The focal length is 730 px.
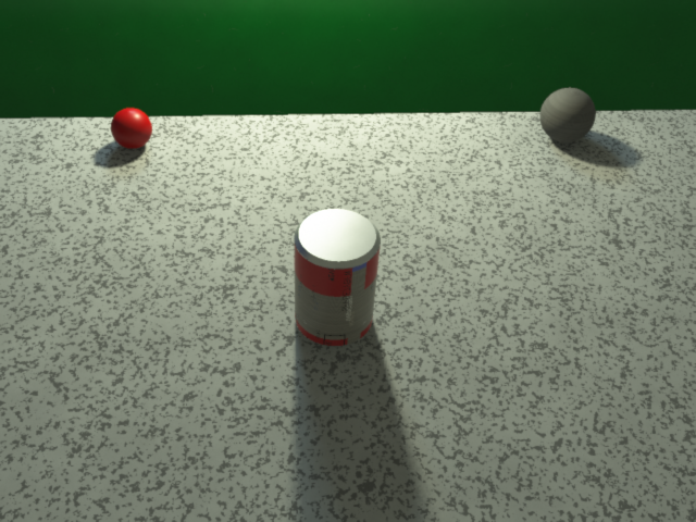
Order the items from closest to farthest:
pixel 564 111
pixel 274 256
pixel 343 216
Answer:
pixel 343 216 < pixel 274 256 < pixel 564 111

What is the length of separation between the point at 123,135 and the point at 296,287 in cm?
33.6

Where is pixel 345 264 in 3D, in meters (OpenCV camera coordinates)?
(-0.002, 0.003, 0.601)

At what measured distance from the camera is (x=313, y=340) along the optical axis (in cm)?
67.3

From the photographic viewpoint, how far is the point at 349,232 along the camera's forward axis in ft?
2.06

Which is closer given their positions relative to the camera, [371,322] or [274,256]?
[371,322]

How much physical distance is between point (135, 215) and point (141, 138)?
0.11 meters

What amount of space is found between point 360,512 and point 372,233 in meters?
0.23

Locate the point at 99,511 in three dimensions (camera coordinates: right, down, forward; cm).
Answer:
(-18.8, 19.0, 55.4)

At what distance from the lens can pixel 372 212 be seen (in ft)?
2.67

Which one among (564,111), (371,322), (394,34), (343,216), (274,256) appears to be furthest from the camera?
(394,34)

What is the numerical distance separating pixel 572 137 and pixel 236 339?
493 mm

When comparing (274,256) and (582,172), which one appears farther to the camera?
(582,172)

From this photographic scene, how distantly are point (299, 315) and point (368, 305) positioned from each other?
6.5 cm

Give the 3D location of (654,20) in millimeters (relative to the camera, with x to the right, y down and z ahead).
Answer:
(457, -359, 1093)

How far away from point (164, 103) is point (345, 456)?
712 mm

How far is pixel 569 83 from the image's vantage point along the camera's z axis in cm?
115.7

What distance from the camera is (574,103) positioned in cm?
88.1

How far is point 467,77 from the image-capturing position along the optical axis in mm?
1133

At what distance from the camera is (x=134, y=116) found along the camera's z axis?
2.784 ft

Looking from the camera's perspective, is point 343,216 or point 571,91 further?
point 571,91

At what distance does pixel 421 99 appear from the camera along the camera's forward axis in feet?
3.78

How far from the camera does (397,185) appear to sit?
2.795 ft
